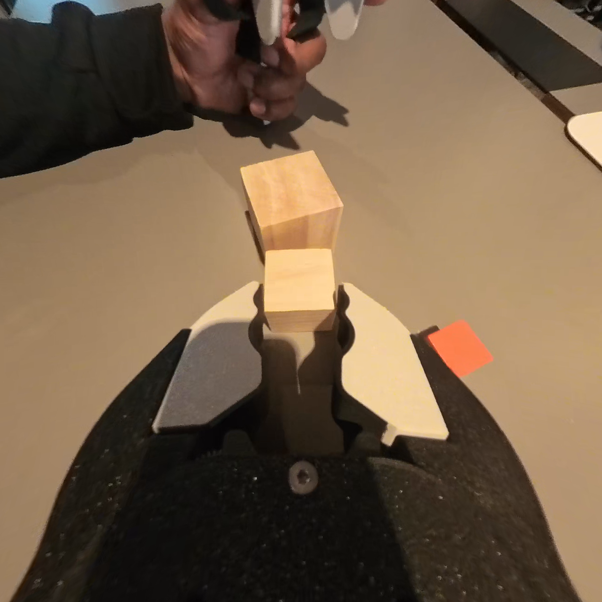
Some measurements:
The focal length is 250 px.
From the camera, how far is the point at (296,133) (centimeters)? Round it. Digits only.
25
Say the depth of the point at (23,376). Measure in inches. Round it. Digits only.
6
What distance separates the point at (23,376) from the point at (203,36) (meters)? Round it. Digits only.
0.26
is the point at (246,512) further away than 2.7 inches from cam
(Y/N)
N
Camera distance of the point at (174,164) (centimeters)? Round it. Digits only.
23
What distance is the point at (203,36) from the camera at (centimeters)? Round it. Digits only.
19
